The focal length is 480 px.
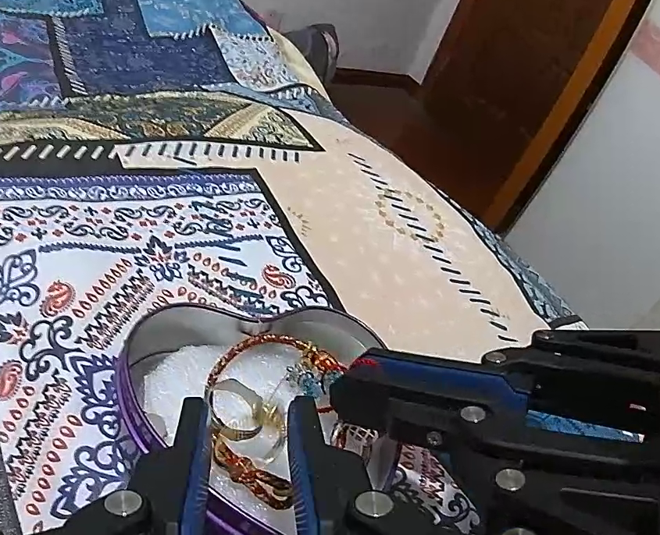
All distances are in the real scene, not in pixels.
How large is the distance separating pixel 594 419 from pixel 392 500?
0.318ft

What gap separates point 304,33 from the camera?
1513mm

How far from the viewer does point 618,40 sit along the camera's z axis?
2.902ft

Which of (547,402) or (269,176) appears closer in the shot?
(547,402)

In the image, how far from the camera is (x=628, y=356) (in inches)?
5.55

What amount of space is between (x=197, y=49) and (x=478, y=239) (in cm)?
42.5

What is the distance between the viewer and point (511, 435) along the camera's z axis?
108mm

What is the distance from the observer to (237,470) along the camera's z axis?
131 millimetres

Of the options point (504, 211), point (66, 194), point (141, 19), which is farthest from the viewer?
point (504, 211)

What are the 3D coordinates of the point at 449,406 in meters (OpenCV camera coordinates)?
(0.035, 0.038, 0.129)

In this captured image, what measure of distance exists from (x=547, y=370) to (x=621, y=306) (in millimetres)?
1037

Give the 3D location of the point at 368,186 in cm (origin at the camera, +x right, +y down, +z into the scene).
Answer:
(2.8, -5.9, 34.4)

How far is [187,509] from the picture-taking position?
0.239 ft

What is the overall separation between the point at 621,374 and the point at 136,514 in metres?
0.14

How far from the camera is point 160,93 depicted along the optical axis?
0.42 m

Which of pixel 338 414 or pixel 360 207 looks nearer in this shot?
pixel 338 414

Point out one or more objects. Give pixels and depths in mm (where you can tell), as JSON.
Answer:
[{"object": "heart-shaped tin", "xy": [166, 335], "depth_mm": 153}, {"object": "gold ring", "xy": [243, 417]}, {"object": "bangle", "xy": [274, 348]}]

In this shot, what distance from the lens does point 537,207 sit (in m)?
1.20
